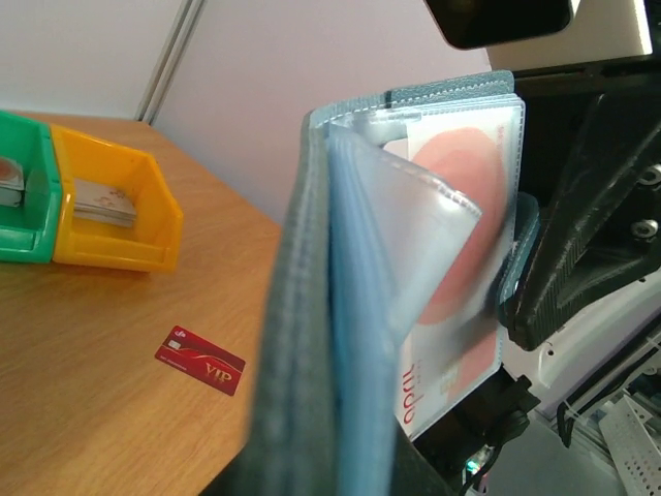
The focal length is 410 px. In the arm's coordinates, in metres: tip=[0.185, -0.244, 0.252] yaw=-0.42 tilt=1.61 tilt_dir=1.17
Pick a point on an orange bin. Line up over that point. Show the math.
Orange bin: pixel (146, 247)
Going straight down, the gripper lands at: (329, 388)
Offset right in the picture: about -0.117 m
Offset up in the picture: about 0.317 m
Picture right, in the arm's axes = (cos(yaw), sin(yaw)) = (cos(-0.42), sin(-0.42)) = (0.913, -0.408)
Picture up, in the arm's axes = (-sin(yaw), cos(yaw)) = (0.408, 0.913)
Move = offset right * picture right + offset up * picture up = -0.117 * (0.913, -0.408) + 0.317 * (0.408, 0.913) = (0.023, 0.337) m
Target = tip + move = (0.185, -0.244) + (0.023, 0.337) = (0.208, 0.093) m
Distance to move = sqrt(0.023^2 + 0.337^2) = 0.338 m
Already lined up (within 0.02 m)? 0.338 >= 0.02, so no
